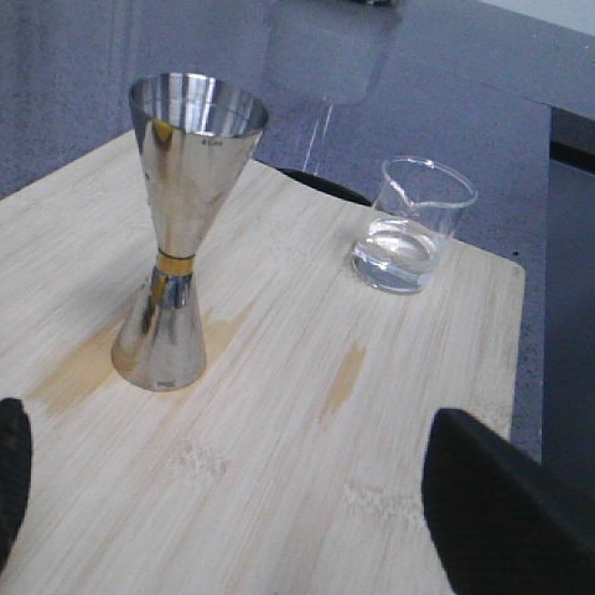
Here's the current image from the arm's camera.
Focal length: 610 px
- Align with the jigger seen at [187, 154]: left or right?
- left
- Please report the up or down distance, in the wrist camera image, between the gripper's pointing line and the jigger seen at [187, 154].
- up by 1.6 inches
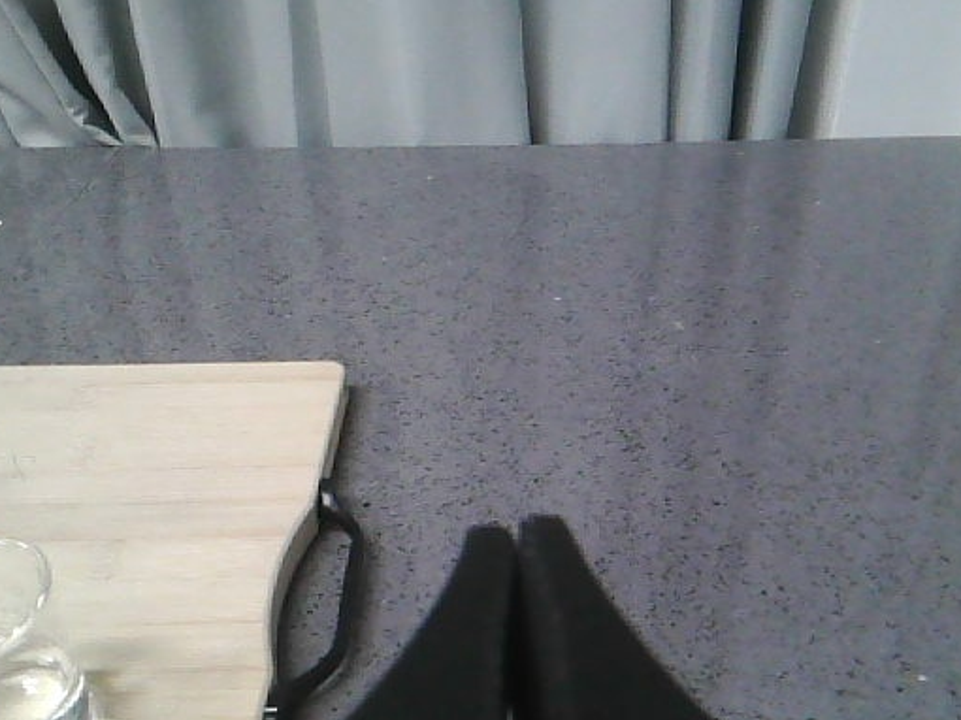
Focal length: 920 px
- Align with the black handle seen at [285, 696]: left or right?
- left
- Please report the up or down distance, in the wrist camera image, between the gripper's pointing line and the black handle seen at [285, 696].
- down by 5.6 inches
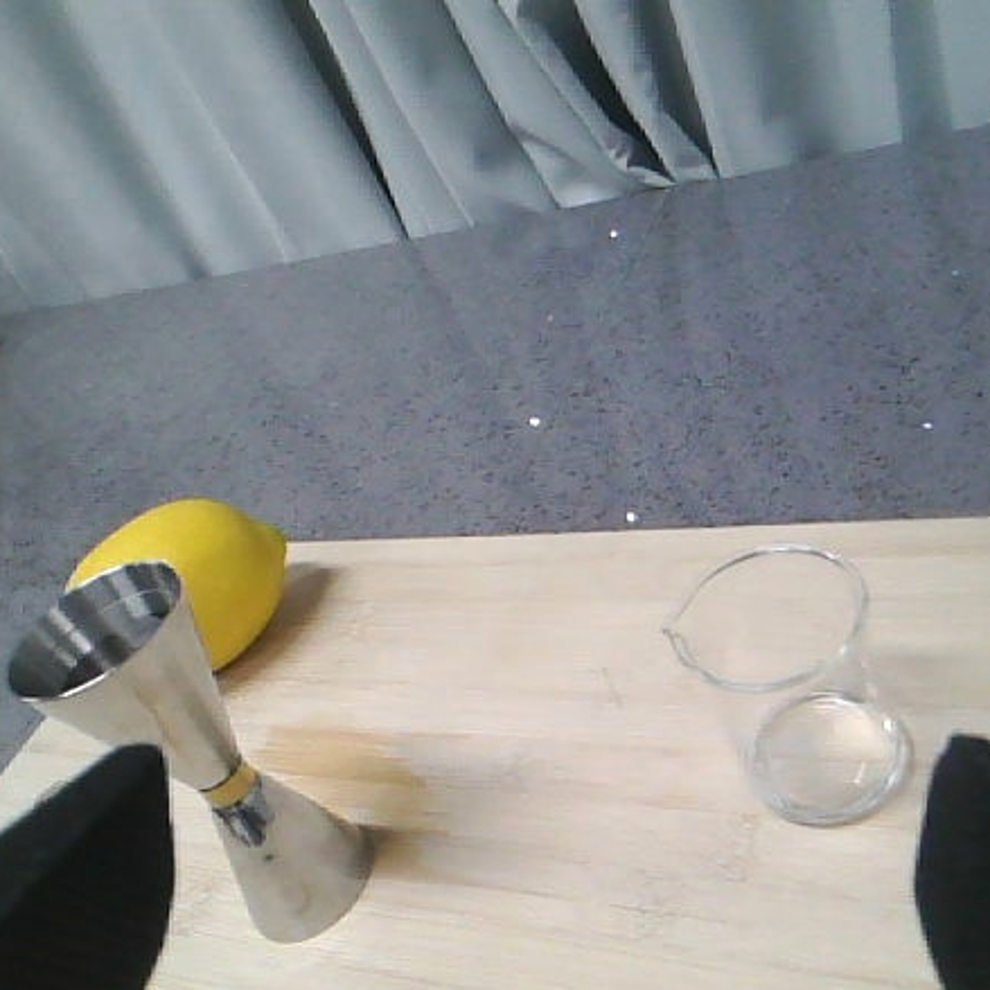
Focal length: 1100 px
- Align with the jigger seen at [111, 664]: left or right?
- left
